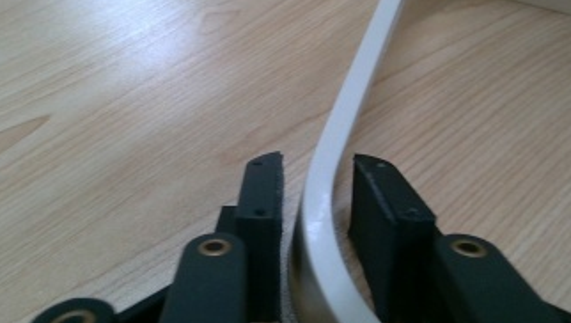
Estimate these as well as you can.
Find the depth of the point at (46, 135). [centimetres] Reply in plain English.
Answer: Estimated at 12.7 centimeters.
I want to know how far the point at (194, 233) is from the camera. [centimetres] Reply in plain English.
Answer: Maybe 11.0 centimeters.
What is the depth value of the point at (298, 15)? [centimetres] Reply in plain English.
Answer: 16.3 centimeters, roughly.
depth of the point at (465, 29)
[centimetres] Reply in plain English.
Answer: Roughly 16.0 centimeters from the viewpoint.
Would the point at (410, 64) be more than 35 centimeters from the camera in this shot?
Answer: No.
